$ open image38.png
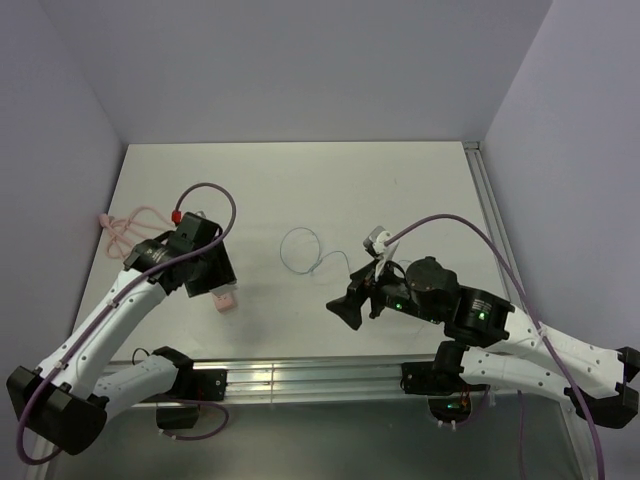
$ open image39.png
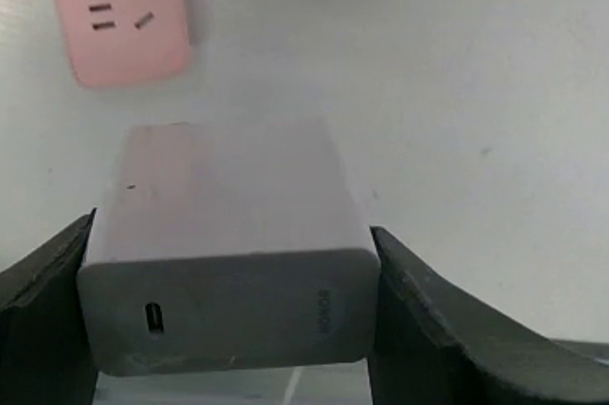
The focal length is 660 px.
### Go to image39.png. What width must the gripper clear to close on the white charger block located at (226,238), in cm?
5.0

